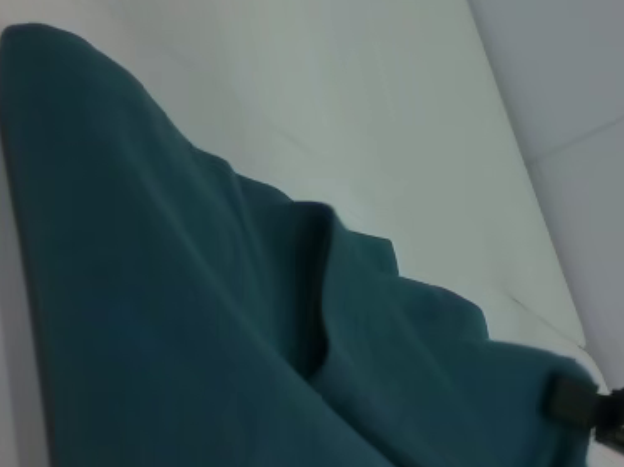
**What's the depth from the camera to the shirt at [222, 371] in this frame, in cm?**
27.6

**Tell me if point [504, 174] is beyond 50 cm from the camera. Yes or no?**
Yes.

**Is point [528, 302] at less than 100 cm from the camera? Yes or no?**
Yes.

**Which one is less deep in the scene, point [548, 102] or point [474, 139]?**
point [474, 139]

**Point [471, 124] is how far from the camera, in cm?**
84.9

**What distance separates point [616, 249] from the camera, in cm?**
89.9

